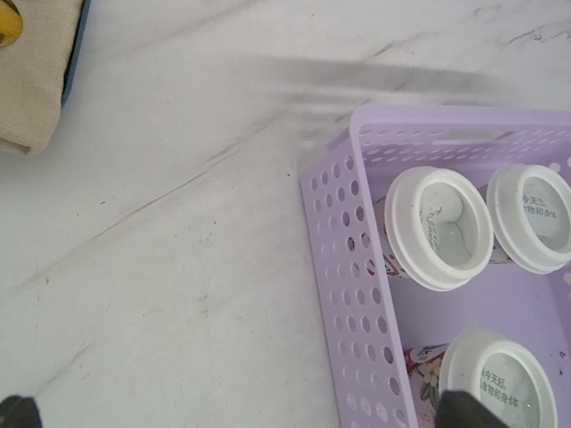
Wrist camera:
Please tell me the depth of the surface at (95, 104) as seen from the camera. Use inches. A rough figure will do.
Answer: 10 in.
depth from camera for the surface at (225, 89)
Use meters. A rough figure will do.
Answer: 0.31 m.
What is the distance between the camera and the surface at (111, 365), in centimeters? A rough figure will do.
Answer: 24 cm.
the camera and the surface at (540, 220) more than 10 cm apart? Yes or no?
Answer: Yes.
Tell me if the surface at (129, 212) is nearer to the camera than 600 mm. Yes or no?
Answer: Yes.
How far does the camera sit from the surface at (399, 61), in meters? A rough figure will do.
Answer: 0.40 m.
